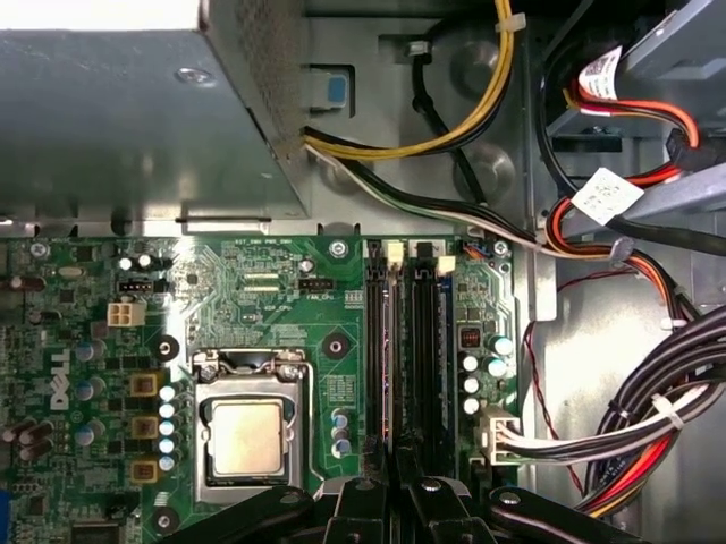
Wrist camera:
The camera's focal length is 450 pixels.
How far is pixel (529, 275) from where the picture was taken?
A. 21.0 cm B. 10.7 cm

A. 21.0 cm

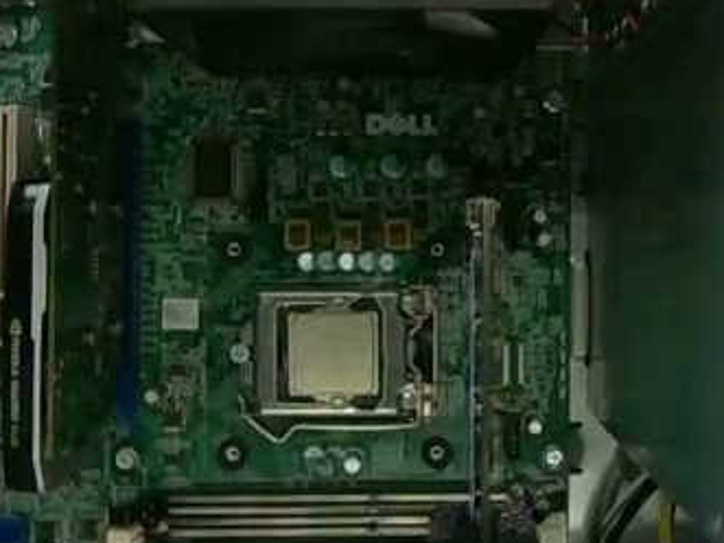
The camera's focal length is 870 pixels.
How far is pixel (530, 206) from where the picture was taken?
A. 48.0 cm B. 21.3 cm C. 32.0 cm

C. 32.0 cm

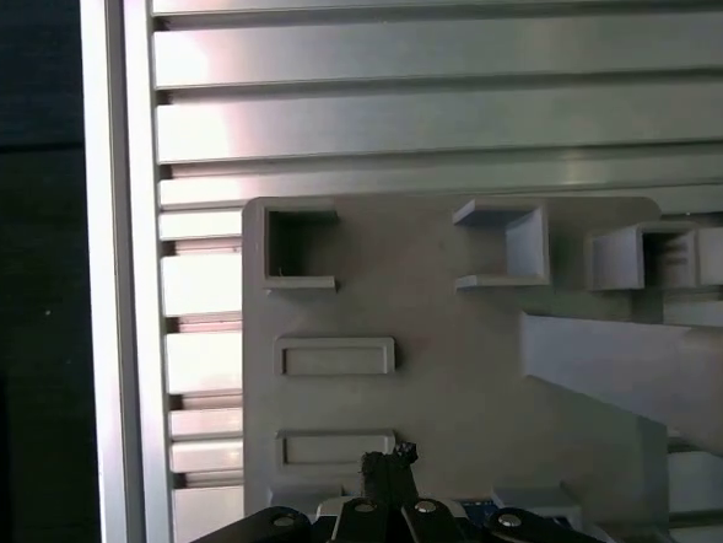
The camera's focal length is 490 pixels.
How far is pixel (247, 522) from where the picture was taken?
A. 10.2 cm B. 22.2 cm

A. 10.2 cm

